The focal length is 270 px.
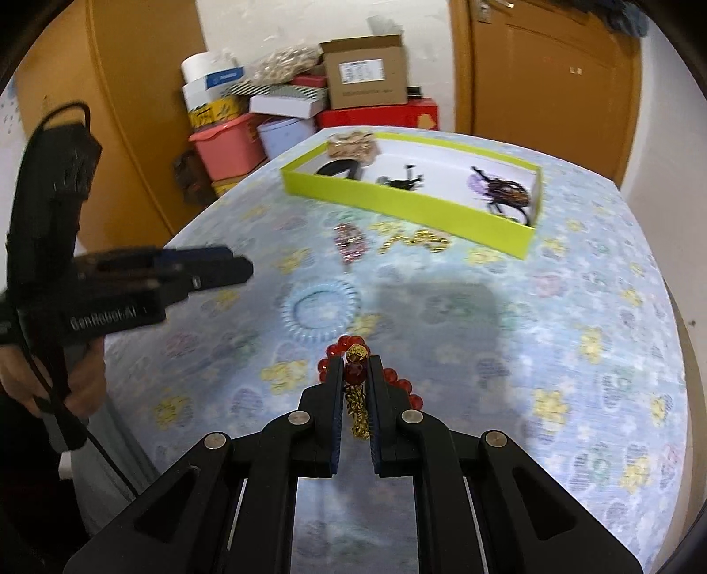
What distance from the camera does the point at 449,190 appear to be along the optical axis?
266mm

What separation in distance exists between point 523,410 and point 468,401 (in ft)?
0.12

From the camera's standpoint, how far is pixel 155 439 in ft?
0.43

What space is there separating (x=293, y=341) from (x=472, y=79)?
105.1 cm

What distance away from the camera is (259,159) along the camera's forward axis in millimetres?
852

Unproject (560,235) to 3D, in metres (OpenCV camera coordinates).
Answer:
(0.207, -0.060, 0.206)

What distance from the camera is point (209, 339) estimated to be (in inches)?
7.28

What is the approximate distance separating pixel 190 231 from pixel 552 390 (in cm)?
39.9

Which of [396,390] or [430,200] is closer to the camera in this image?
[396,390]

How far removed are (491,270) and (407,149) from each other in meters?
0.23

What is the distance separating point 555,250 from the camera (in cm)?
19.5

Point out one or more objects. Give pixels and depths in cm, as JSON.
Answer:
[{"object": "green tray", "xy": [397, 196], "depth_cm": 22.6}, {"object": "flowered tablecloth", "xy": [552, 318], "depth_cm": 15.4}]

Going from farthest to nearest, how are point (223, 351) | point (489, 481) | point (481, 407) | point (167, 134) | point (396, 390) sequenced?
point (167, 134) > point (223, 351) > point (481, 407) > point (396, 390) > point (489, 481)

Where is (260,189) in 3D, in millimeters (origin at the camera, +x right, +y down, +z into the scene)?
(-126, -145, 336)

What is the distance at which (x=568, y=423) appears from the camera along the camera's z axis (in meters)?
0.11

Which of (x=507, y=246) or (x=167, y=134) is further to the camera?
(x=167, y=134)

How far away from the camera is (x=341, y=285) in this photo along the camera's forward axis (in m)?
0.19

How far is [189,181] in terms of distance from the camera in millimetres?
755
